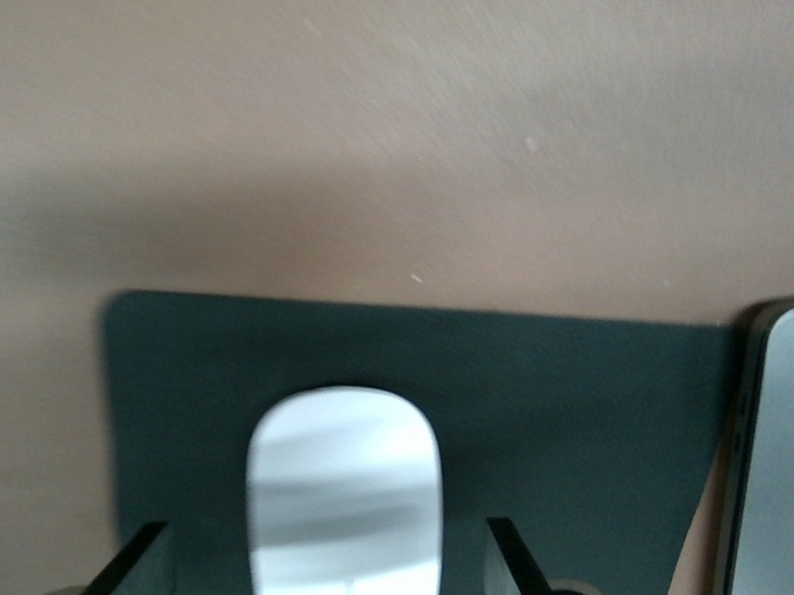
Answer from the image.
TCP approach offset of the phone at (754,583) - 3.1 centimetres
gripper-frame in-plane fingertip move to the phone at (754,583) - 15.8 centimetres to the right / 3.7 centimetres down
